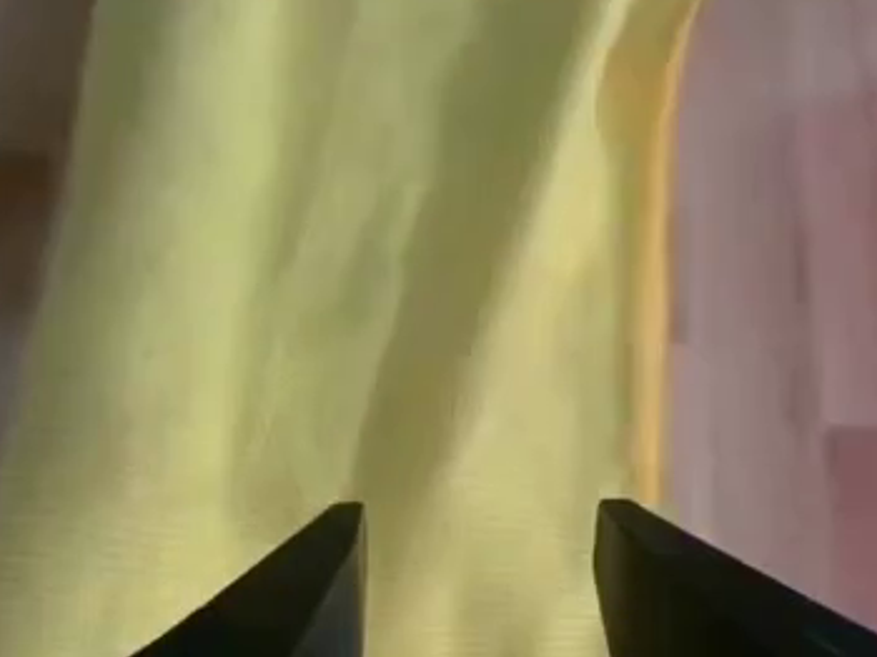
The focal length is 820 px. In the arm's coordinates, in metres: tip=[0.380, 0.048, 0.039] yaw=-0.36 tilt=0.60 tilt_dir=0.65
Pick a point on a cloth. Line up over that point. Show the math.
Cloth: at (352, 317)
Spot straight below the gripper: (375, 528)
Offset right in the picture ≈ -0.004 m
Offset up in the picture ≈ 0.040 m
Picture right, in the arm's axes = (cos(yaw), sin(yaw)) = (cos(-0.36), sin(-0.36)) = (0.936, -0.352)
Picture up, in the arm's axes = (-sin(yaw), cos(yaw)) = (0.352, 0.936)
Move = offset right × picture right + offset up × picture up = -0.004 × (0.936, -0.352) + 0.040 × (0.352, 0.936) = (0.010, 0.039) m
New position = tip + move = (0.380, 0.048) + (0.010, 0.039) = (0.390, 0.087) m
Length of the move = √(0.010² + 0.039²) = 0.040 m
Lined up to begin with (within 0.02 m)? 0.040 ≥ 0.02, so no
